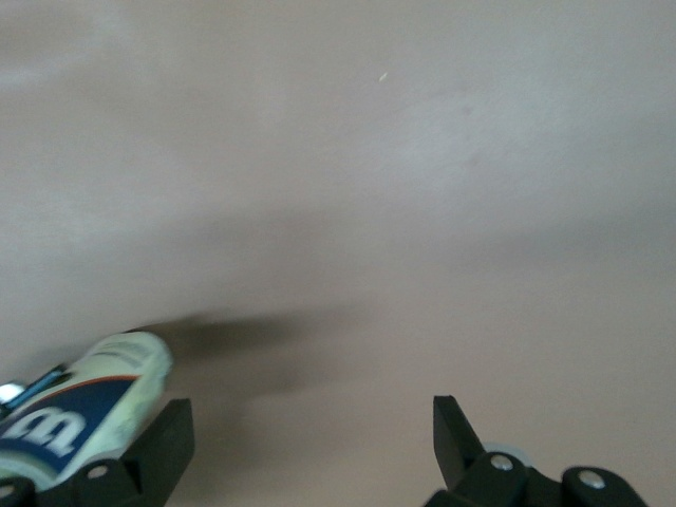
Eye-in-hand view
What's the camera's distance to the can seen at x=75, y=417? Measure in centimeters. 25.1 centimeters.
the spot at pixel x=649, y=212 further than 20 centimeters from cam yes
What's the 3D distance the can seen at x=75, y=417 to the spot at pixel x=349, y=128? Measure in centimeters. 30.5 centimeters
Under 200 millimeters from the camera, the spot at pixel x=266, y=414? no
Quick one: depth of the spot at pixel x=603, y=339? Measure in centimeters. Around 41.5 centimeters.
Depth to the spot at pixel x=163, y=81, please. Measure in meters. The depth is 0.364 meters.
